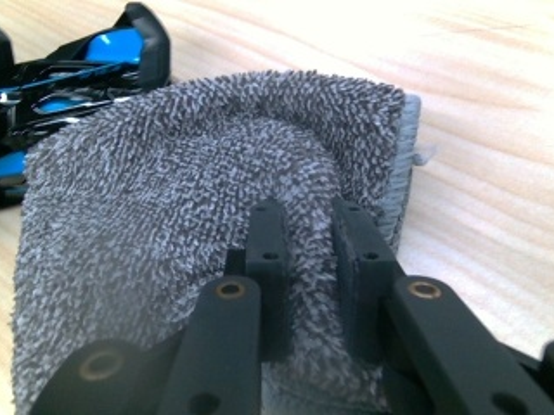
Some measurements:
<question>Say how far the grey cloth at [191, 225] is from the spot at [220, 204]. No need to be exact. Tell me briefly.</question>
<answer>approx 9 millimetres</answer>
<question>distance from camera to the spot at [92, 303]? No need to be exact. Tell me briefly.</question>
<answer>Maybe 88 millimetres.</answer>
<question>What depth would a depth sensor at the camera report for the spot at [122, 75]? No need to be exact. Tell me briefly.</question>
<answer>About 150 millimetres.</answer>
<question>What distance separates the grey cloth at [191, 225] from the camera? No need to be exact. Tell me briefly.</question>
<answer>Close to 93 millimetres.</answer>
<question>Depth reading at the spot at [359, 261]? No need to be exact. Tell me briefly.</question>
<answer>I'd say 69 millimetres.</answer>
